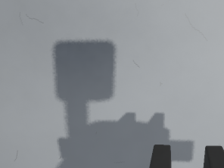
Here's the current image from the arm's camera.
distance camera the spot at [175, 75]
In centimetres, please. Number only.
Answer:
15.8
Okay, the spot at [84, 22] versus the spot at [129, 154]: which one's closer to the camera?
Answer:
spot at [84, 22]
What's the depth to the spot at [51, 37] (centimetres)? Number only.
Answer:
16.6
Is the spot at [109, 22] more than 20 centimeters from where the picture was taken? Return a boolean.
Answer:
false
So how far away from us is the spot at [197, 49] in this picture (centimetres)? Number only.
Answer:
14.6
